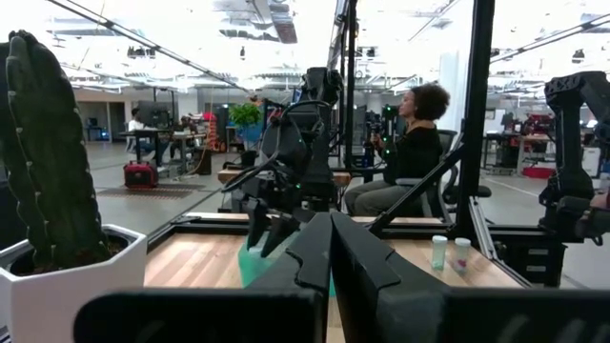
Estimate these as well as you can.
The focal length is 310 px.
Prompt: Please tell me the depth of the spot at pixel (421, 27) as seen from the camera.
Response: 4.54 m

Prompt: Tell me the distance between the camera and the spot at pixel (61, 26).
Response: 4.38 m

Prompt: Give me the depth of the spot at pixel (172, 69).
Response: 5.05 m

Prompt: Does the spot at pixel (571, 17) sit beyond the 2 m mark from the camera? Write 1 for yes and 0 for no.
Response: 1

